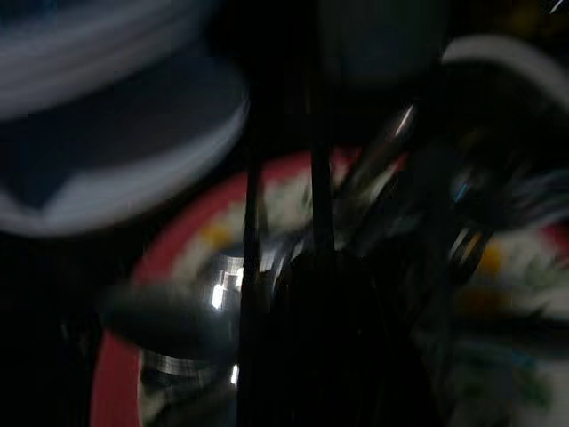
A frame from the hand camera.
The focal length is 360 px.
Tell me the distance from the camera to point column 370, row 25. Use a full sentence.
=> The z-distance from the camera to point column 370, row 25 is 0.264 metres.
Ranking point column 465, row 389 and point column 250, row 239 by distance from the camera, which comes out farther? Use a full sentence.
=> Comparing how far point column 465, row 389 and point column 250, row 239 are from the camera, the farther is point column 250, row 239.
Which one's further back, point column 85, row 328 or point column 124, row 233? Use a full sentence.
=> Depth comparison of point column 85, row 328 and point column 124, row 233: the farther is point column 124, row 233.
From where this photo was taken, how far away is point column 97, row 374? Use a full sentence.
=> From the lens, point column 97, row 374 is about 0.161 metres away.
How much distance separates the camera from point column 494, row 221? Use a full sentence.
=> Point column 494, row 221 appears at a camera distance of 0.162 metres.
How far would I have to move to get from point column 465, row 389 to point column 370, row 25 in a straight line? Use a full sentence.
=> Between point column 465, row 389 and point column 370, row 25, the distance is 0.242 metres.
